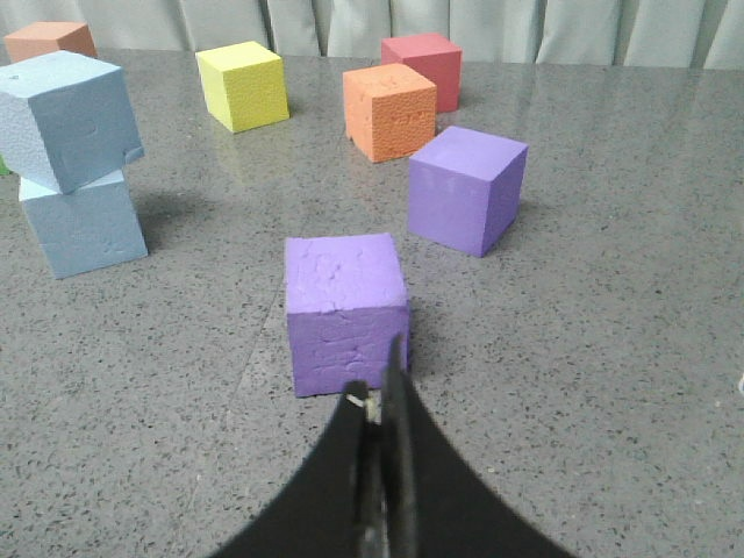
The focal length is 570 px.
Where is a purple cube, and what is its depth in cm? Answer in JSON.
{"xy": [466, 173], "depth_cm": 36.0}
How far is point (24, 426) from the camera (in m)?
0.29
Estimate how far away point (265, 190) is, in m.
0.46
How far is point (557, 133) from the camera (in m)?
0.54
